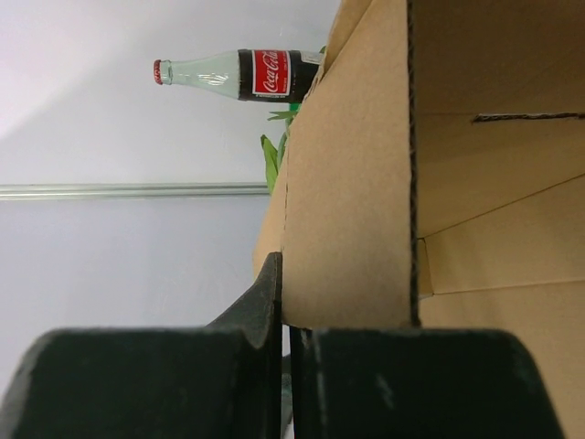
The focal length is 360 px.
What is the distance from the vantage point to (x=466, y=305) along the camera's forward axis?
0.993 ft

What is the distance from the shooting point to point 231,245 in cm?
93.7

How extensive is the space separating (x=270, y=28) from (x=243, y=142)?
29.8 cm

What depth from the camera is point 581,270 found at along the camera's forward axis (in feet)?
0.687

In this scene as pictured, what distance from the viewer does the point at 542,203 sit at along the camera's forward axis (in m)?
0.235

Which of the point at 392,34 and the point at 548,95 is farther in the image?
the point at 548,95

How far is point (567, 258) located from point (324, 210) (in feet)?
0.672

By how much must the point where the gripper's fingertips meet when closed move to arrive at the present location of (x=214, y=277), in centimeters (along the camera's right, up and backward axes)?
(-18.8, -12.4, -73.8)

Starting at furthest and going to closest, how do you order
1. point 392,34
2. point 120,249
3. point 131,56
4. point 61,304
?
1. point 120,249
2. point 61,304
3. point 131,56
4. point 392,34

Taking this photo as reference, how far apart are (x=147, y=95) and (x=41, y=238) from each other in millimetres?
453

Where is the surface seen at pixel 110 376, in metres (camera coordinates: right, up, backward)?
(-0.016, -0.014, -0.032)

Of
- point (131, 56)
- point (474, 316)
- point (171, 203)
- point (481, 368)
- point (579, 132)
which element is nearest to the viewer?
point (481, 368)

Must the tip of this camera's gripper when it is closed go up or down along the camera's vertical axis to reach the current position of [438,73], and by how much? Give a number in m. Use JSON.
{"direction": "up", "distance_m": 0.065}

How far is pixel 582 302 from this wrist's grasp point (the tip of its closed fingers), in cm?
18.7

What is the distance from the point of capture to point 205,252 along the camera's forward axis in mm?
916

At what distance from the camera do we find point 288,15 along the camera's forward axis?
59.1 cm

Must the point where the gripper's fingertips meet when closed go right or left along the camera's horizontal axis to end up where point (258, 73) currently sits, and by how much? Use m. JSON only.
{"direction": "left", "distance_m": 0.036}

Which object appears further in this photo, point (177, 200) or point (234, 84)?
point (177, 200)

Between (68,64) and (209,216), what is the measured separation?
0.467 meters

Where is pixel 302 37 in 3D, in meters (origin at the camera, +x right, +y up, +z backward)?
(0.020, 0.323, -0.631)

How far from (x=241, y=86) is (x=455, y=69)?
0.354 m

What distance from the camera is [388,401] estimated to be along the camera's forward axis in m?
0.031

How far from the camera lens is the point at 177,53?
63.3 cm

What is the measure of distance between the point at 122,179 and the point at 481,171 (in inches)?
35.64

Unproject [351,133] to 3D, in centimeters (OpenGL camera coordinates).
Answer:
(1.5, 2.1, -8.7)

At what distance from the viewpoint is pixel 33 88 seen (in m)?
0.657

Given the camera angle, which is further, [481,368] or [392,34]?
[392,34]
